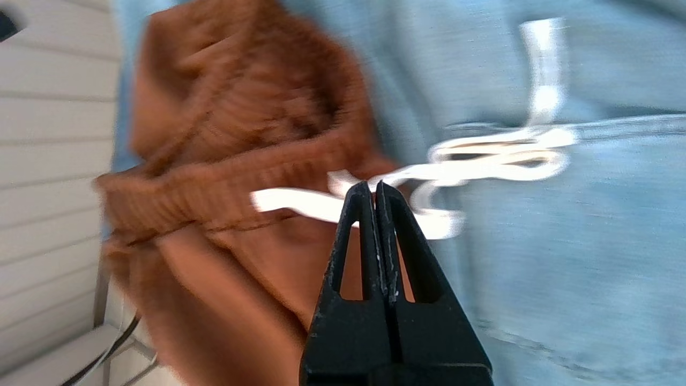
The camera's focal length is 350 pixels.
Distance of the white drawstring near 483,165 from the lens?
roughly 0.169 m

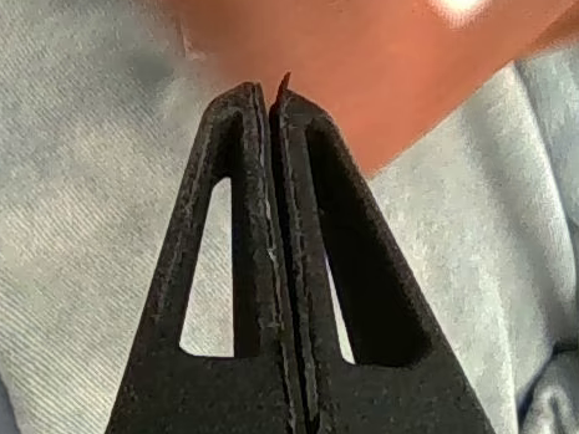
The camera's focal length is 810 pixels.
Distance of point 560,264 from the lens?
roughly 0.344 m

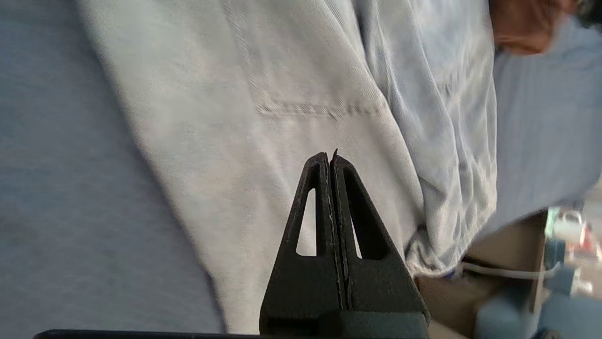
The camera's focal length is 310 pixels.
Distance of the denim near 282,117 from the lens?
roughly 0.212 m

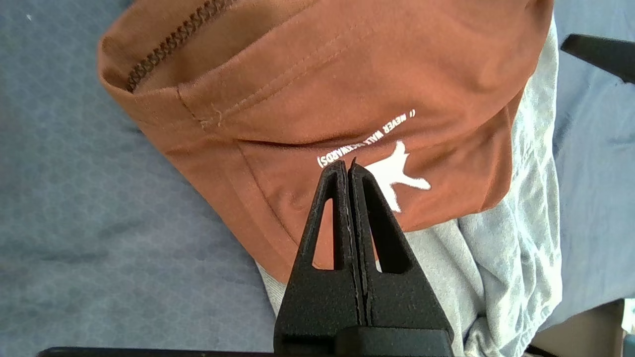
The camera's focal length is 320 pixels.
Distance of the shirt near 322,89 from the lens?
roughly 0.166 m

